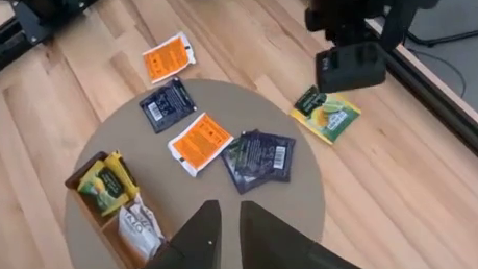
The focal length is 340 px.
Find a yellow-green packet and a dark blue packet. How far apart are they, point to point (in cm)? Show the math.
Yellow-green packet: at (324, 112), depth ≈ 46.7 cm
Dark blue packet: at (267, 149), depth ≈ 46.8 cm
Gap across the image ≈ 9.5 cm
Depth gap = 46.8 - 46.7 = 0.1 cm
Total distance = √(gap across the image² + depth gap²) = √(9.5² + 0.1²) = 9.5 cm
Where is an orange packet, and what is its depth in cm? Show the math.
Position in the image: (201, 141)
Edge pixels: (180, 160), (218, 125)
Size in pixels = √((218 - 180)² + (160 - 125)²) = 52 px
True size ≈ 7.6 cm
Distance = focal length × true size / size in pixels = 340 × 7.6 / 52 = 49.7 cm
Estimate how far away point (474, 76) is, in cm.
120.8
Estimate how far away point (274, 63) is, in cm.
51.1
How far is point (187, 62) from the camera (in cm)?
54.0
